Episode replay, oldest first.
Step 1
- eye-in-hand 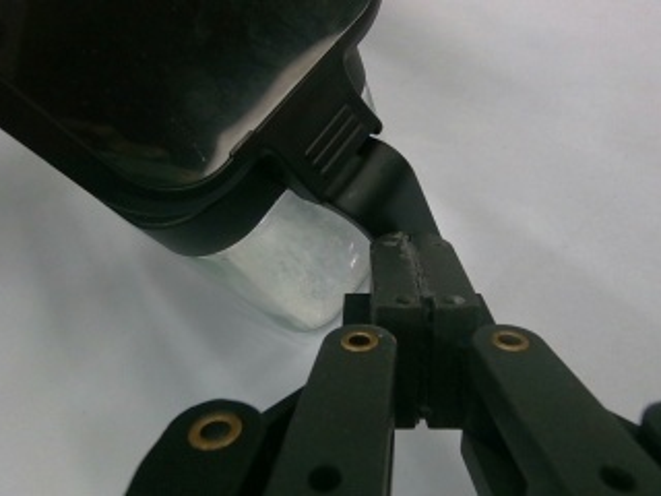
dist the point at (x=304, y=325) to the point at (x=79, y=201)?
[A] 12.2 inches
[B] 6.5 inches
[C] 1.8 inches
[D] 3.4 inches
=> B
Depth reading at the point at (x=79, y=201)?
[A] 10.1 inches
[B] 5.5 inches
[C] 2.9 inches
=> A
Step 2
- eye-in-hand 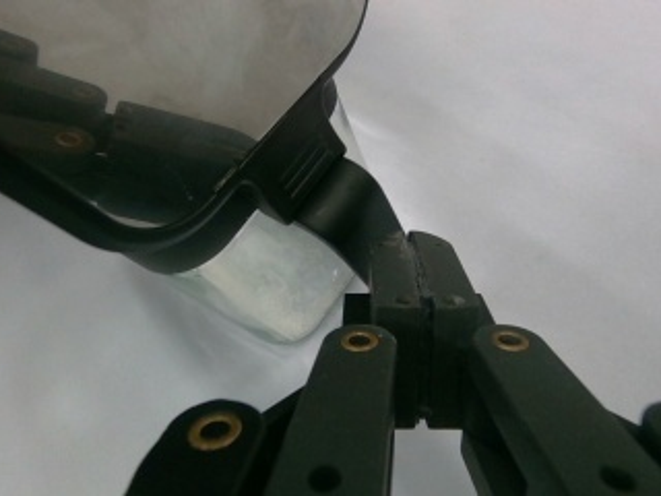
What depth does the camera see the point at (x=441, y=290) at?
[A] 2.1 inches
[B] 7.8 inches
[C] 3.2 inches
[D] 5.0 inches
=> C
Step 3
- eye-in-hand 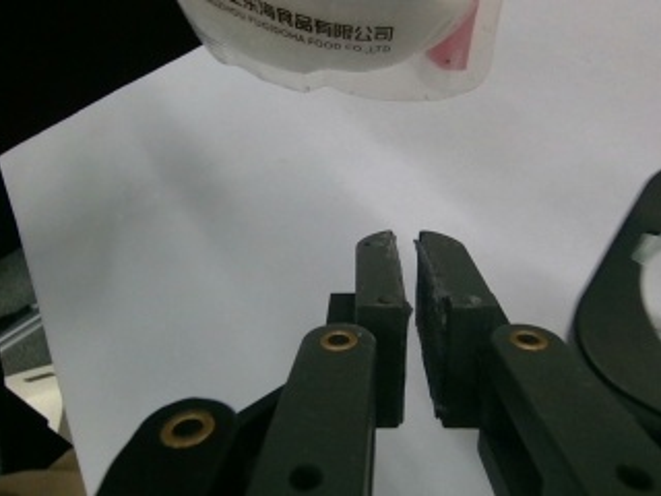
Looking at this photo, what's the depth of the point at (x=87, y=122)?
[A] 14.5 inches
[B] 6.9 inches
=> A
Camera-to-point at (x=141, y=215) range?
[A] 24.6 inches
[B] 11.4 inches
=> B
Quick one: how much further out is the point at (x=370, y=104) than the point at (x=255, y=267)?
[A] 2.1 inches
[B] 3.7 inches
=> A
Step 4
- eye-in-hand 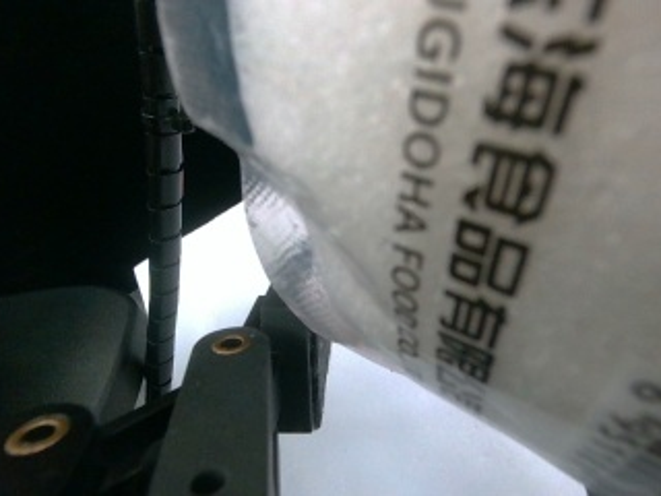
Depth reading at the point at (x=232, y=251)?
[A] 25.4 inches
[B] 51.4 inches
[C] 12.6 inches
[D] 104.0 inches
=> C
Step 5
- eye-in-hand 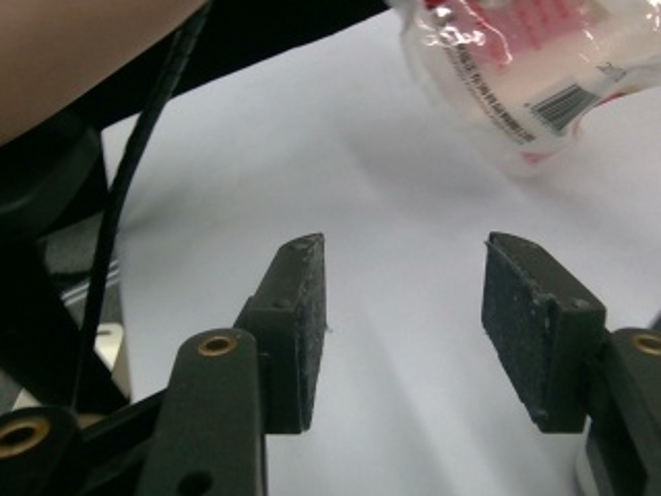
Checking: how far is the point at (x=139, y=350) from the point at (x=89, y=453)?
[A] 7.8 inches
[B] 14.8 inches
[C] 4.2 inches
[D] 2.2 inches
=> A
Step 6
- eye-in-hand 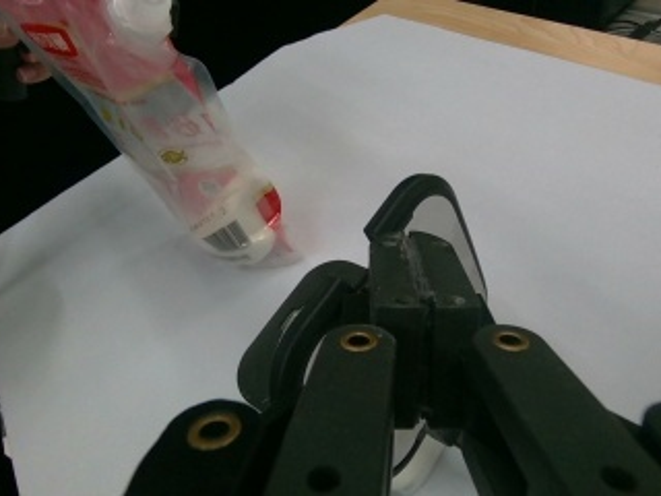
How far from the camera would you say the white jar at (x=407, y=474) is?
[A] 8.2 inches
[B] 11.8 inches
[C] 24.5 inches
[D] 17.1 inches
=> A
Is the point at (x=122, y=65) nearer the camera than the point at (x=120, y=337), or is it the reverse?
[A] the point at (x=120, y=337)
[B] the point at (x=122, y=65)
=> B
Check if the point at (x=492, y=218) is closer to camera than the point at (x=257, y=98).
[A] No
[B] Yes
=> B
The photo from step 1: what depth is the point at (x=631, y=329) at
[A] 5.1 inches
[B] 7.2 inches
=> A
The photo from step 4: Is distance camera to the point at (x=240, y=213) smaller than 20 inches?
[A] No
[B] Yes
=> B
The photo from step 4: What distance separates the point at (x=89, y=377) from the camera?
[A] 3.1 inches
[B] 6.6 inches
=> B
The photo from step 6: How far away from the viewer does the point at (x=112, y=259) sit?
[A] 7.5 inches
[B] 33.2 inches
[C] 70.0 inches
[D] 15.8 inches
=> D
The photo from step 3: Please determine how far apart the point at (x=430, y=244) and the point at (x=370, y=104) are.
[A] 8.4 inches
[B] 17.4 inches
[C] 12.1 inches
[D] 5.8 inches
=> A
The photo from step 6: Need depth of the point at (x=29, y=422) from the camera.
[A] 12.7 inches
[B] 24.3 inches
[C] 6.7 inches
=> A
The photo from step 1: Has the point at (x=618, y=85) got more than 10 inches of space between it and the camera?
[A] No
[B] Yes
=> A
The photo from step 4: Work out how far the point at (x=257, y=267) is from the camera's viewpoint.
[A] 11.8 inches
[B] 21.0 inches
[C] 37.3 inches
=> A
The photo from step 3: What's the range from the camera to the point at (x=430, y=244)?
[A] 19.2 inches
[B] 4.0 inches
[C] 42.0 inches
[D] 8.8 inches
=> B
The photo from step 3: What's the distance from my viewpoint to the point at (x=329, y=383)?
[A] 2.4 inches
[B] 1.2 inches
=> A
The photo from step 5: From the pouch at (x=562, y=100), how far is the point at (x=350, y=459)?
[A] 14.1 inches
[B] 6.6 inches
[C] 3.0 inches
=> B
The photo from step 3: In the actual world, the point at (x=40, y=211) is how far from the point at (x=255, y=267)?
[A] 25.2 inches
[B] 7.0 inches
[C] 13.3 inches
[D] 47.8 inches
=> B
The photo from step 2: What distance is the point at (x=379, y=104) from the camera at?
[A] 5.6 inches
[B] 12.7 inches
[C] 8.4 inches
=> C
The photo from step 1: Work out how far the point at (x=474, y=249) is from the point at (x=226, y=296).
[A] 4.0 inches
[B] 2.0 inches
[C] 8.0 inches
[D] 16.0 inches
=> A
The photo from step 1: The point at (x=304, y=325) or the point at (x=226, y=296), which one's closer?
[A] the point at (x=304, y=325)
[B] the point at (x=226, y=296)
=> A
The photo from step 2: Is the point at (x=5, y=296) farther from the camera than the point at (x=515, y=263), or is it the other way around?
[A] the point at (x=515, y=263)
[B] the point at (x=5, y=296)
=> B
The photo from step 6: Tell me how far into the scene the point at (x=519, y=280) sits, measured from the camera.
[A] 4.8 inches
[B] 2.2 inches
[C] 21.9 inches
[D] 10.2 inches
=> D
